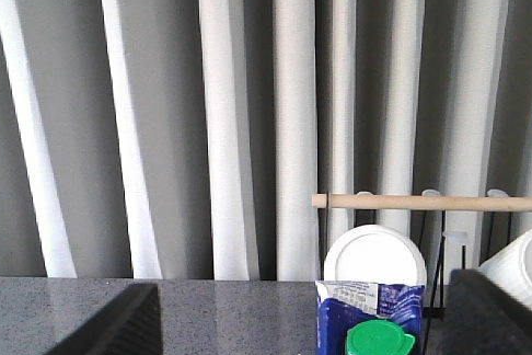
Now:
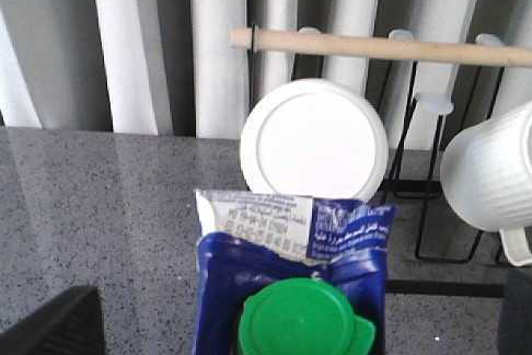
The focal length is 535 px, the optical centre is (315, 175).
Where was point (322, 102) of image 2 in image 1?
[378, 240]
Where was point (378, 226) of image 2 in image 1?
[414, 294]
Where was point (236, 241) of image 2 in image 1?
[340, 303]
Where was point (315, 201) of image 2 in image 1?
[379, 285]
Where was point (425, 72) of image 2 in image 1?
[452, 220]
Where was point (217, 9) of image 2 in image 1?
[297, 184]
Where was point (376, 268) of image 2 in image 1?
[415, 316]
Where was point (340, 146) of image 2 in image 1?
[393, 269]
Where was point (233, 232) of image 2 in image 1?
[338, 298]
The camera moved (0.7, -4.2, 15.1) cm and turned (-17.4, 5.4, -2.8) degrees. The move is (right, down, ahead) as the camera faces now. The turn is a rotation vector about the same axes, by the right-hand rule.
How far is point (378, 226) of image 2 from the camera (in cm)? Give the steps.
In image 1: (414, 294)
Lens distortion: small
With the camera's turn undone = (414, 294) rotated by (17.4, -5.4, 2.8) degrees = (359, 132)
Parallax in y = 132 − 226 = -94 px
Pixels from centre = 132 − 175 = -43 px
Depth = (focal length × move down − pixels from centre × move ahead) ÷ parallax = (535 × (-4.2) − (-43) × 15.1) ÷ (-94) = (-2247 − (-649.3)) ÷ (-94) = -1597.7 ÷ (-94) = 17.0 cm
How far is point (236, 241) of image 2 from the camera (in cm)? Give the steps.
In image 1: (340, 303)
Lens distortion: small
With the camera's turn undone = (340, 303) rotated by (17.4, -5.4, 2.8) degrees = (287, 138)
Parallax in y = 138 − 241 = -103 px
Pixels from centre = 138 − 175 = -37 px
Depth = (focal length × move down − pixels from centre × move ahead) ÷ parallax = (535 × (-4.2) − (-37) × 15.1) ÷ (-103) = (-2247 − (-558.7)) ÷ (-103) = -1688.3 ÷ (-103) = 16.4 cm
